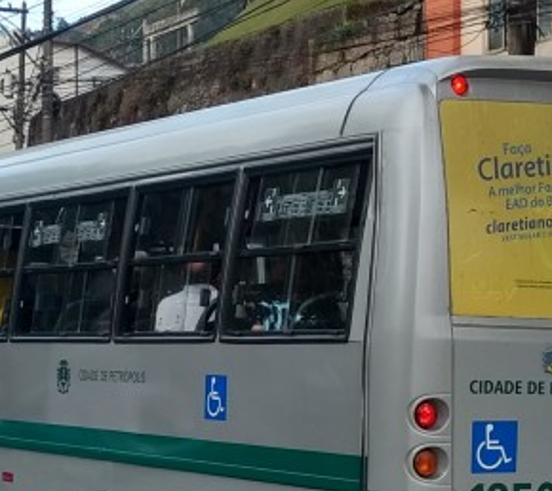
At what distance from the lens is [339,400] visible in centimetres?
712

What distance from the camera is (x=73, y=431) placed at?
9.28m

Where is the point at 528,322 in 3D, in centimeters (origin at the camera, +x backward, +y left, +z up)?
(-704, -110, -34)

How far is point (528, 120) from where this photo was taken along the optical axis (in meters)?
7.30

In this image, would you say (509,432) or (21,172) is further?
(21,172)

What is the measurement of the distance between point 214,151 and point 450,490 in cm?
241

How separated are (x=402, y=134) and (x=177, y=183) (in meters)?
1.84

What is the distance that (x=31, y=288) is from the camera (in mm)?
9943

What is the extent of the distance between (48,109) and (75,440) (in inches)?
898

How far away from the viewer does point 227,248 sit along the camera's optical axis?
806cm

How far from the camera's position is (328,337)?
23.8 feet

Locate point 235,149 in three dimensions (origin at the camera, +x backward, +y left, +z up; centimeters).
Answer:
(-817, 21, 49)

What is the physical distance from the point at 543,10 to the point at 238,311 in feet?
64.9

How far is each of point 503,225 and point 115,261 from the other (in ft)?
8.95

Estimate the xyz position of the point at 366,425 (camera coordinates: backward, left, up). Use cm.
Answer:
(-694, -39, -78)

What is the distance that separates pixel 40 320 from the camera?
9774 mm

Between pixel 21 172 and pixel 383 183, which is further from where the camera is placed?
pixel 21 172

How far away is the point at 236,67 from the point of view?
1694 inches

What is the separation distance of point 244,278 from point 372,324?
111 centimetres

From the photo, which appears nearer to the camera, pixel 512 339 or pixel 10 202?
pixel 512 339

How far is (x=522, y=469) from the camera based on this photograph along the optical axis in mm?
6946
